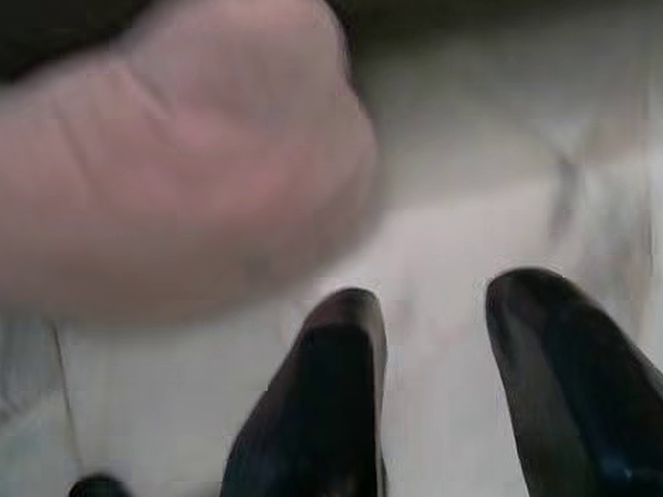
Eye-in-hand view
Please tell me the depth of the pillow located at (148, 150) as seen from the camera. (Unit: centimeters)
approx. 36.9 cm

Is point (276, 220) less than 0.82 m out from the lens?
yes

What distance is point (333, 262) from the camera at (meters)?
approx. 0.639 m

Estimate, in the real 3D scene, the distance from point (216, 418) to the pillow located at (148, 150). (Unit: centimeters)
approx. 36.0 cm

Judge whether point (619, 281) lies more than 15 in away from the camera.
yes

